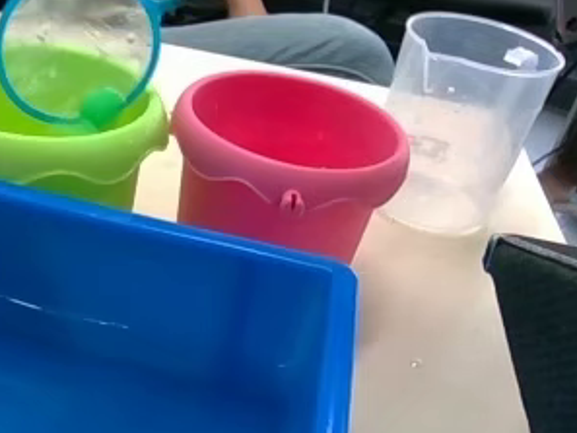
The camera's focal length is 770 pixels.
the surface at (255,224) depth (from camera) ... 0.332 metres
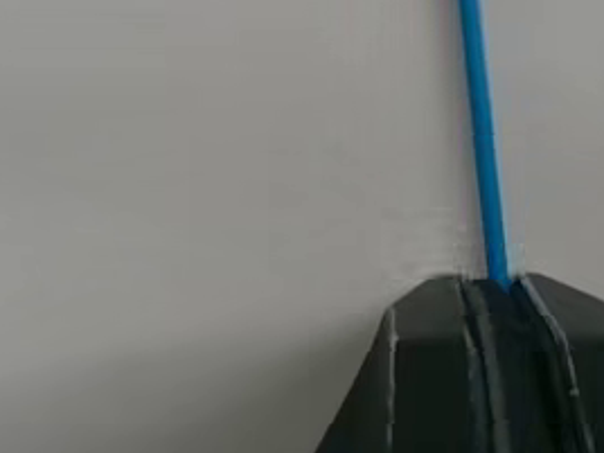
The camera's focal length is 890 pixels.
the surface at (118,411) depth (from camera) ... 0.107 metres
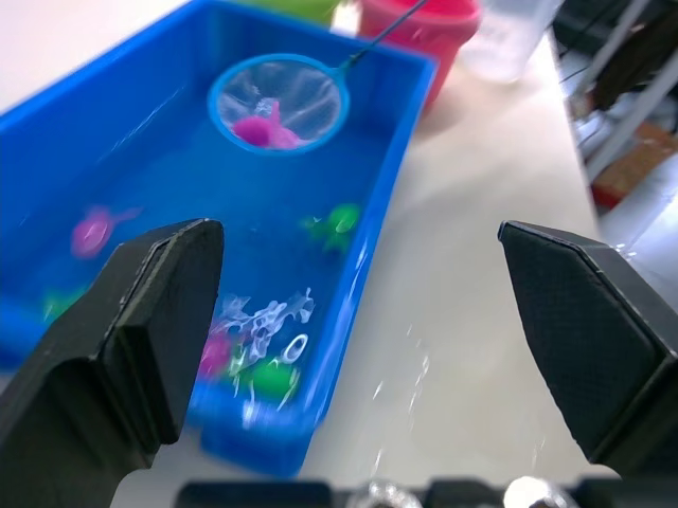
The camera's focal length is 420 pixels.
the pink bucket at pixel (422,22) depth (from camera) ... 0.354 metres
